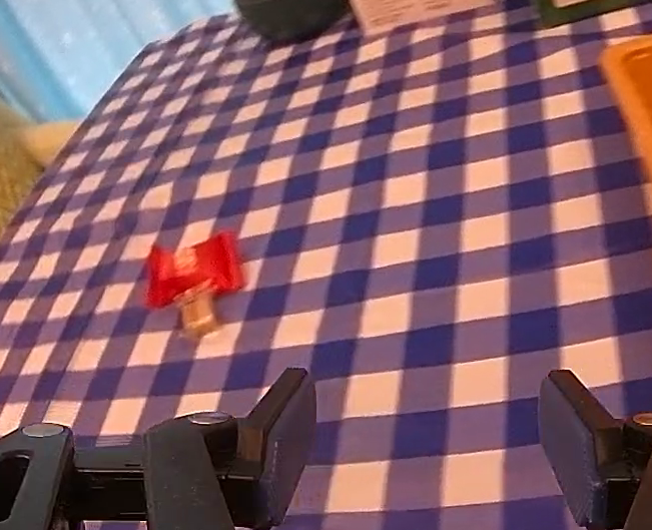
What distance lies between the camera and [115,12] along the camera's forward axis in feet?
4.09

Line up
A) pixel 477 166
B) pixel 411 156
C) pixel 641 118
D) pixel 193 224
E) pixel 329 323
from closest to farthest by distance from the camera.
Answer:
pixel 641 118 → pixel 329 323 → pixel 477 166 → pixel 411 156 → pixel 193 224

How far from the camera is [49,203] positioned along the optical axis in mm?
702

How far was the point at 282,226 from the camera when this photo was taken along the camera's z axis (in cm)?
51.6

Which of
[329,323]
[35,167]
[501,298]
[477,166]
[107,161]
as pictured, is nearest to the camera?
[501,298]

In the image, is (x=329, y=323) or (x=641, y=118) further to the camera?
(x=329, y=323)

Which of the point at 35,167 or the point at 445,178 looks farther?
the point at 35,167

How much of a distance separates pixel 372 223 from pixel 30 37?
1197mm

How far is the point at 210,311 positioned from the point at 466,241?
16.4 centimetres

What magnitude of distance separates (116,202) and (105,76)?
87.0 cm

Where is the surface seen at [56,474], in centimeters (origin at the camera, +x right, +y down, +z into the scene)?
(-3.2, 2.5, 8.3)

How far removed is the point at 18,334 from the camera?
1.840ft

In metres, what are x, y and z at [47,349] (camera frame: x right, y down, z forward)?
(-0.207, 0.064, 0.529)

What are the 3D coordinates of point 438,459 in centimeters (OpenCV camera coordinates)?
(5.0, 9.0, 33.6)

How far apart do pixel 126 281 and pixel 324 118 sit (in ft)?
0.66

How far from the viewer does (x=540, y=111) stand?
1.595ft

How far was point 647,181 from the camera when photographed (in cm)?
40.1

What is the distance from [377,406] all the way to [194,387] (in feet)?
0.40

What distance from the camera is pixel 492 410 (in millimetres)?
341

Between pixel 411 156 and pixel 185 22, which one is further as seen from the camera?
pixel 185 22

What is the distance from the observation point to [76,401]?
47.3cm

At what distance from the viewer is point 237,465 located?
0.10m

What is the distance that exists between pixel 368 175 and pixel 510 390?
217 mm
